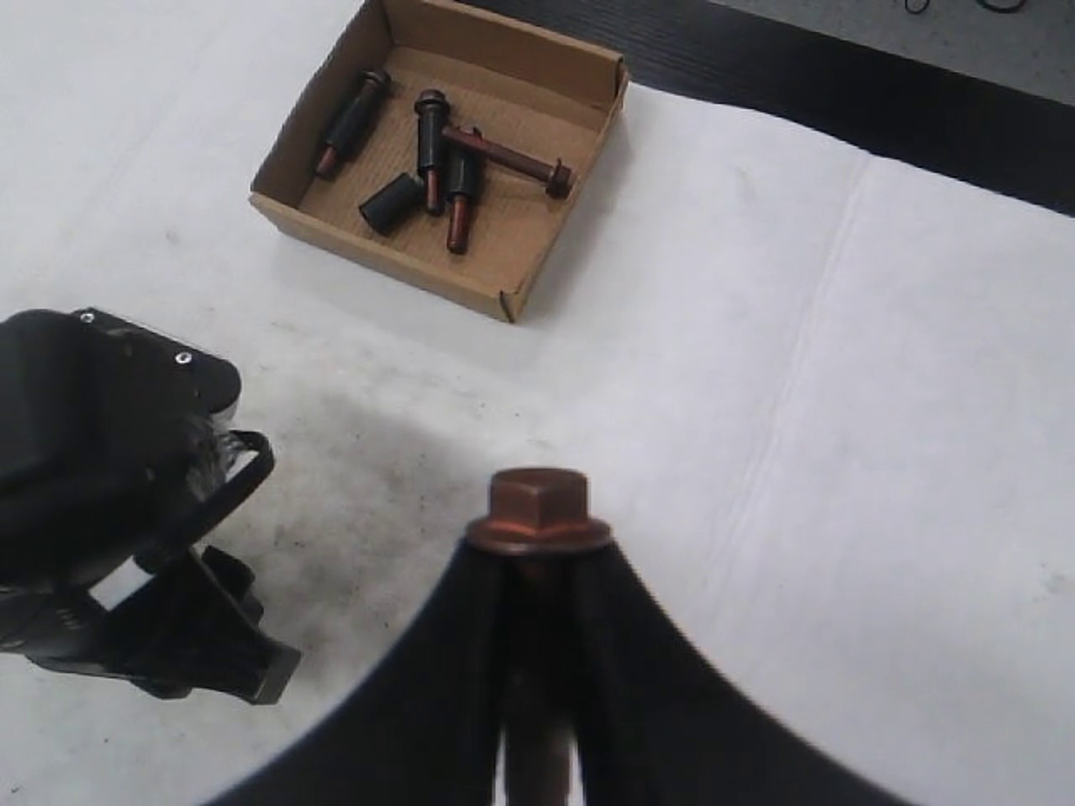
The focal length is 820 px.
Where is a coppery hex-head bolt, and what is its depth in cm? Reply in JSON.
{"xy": [348, 130], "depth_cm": 47.8}
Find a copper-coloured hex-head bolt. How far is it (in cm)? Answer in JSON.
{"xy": [540, 504], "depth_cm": 10.9}
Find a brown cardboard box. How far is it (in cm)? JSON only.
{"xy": [543, 93], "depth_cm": 48.8}
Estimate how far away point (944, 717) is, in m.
0.366
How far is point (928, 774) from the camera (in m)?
0.359
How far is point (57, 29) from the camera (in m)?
0.542
